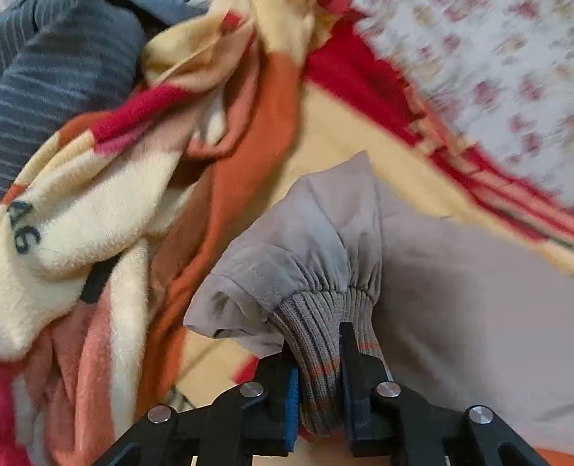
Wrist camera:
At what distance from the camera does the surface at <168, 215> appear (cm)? 15.6 cm
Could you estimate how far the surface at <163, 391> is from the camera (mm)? 141 mm
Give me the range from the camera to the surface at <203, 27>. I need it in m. 0.170 m
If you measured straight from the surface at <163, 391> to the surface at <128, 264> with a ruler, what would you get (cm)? 7.2 cm
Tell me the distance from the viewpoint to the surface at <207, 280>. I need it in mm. 130 mm
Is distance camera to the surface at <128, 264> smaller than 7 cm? nope
